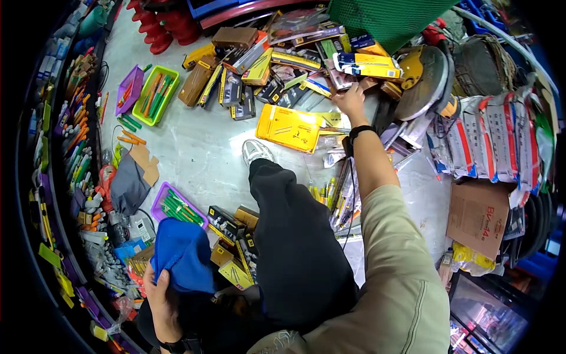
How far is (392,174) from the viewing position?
32.9cm

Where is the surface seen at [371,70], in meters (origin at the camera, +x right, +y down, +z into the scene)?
(0.282, -0.370, 0.526)

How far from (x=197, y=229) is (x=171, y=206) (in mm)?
543

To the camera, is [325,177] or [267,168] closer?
[267,168]

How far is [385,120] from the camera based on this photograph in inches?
27.09

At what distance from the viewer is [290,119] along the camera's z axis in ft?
2.184

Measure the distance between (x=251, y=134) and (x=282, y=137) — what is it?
0.466 feet

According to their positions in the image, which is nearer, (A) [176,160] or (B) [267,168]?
(B) [267,168]

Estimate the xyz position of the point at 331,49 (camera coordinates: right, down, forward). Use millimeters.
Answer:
(148, -474, 559)

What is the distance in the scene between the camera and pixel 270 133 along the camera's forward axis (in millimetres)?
688

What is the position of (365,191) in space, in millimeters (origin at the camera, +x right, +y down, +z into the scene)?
(151, 35, 357)

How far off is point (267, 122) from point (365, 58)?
45.6cm

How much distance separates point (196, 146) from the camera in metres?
0.712

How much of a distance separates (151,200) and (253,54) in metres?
0.819

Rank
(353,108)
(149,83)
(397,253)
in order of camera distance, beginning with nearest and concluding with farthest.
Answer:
(397,253) < (353,108) < (149,83)

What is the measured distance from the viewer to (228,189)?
0.739 m

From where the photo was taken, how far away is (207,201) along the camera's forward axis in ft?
2.397

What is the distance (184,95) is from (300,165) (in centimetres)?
58.4

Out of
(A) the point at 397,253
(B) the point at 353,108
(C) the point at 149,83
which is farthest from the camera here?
(C) the point at 149,83

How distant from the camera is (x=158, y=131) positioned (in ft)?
2.233

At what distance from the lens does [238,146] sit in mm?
737

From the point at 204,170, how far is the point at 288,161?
0.373m

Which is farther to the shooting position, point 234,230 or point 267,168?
point 234,230
